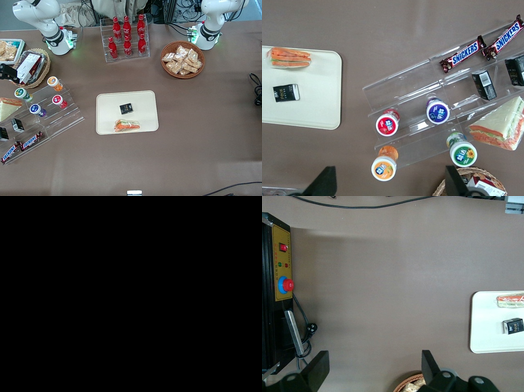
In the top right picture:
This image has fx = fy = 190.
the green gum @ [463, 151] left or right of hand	Right.
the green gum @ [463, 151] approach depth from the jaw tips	0.23m.
